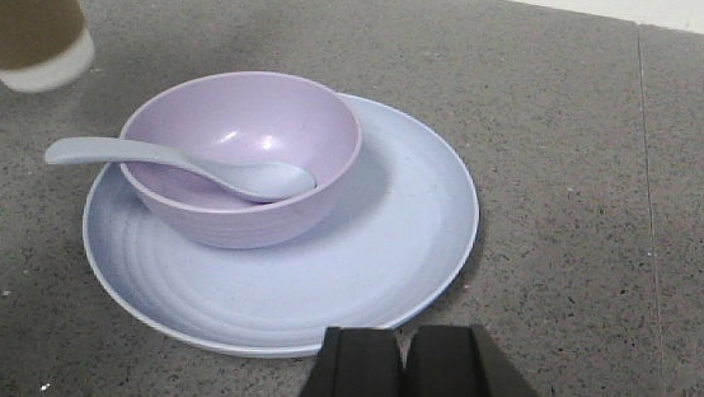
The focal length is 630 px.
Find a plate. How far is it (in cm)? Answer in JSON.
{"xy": [371, 266], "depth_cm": 35.4}
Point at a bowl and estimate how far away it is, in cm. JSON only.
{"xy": [242, 117], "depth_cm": 40.2}
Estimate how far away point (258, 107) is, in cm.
40.2
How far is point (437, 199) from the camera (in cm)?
39.6
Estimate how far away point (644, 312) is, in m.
0.353
